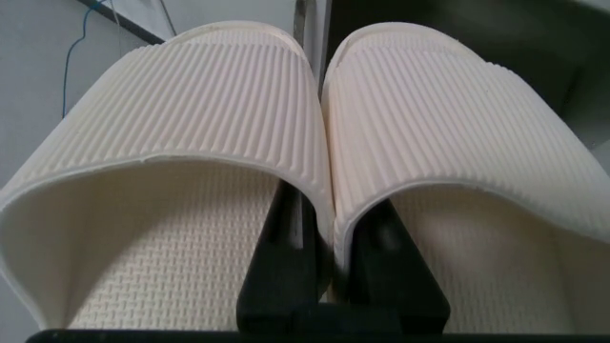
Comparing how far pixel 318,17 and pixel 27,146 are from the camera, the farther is pixel 27,146.
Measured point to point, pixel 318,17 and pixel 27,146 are 46 inches apart.
